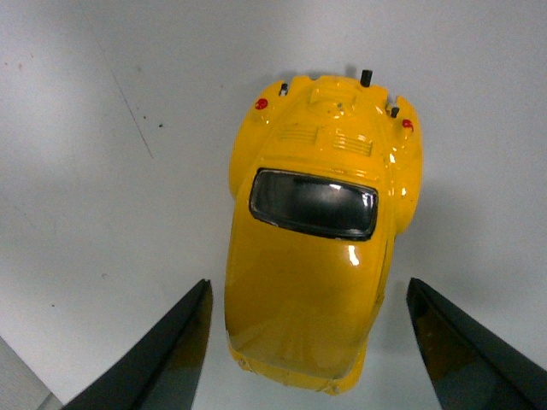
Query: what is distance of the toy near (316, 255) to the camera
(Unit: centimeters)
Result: around 7.2 cm
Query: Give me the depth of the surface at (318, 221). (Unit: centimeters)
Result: around 7.1 cm
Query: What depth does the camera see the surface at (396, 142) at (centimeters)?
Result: around 7.8 cm
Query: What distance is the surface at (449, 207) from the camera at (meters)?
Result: around 0.097 m
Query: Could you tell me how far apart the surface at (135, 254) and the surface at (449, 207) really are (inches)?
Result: around 4.4 in
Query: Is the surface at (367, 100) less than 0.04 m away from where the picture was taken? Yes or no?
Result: no
